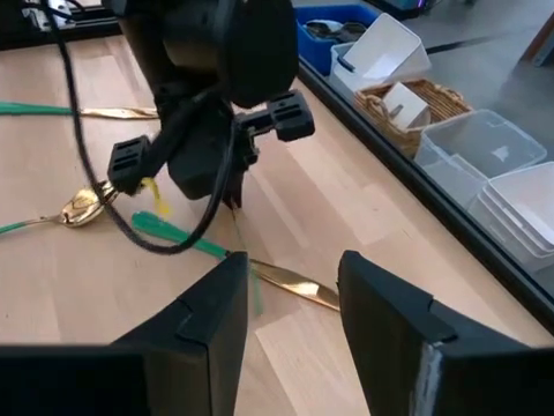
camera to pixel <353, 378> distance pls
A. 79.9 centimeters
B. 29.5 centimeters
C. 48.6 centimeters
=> B.
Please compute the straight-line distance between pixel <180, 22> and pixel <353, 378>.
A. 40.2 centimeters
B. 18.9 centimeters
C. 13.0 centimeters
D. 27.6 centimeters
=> D.
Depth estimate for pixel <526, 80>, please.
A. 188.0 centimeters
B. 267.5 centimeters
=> B.
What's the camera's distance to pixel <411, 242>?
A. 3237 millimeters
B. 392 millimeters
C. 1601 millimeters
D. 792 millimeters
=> B.
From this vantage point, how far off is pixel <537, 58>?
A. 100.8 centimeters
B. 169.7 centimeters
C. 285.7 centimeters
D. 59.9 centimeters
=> C.
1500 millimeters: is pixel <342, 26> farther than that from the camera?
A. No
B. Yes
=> B.
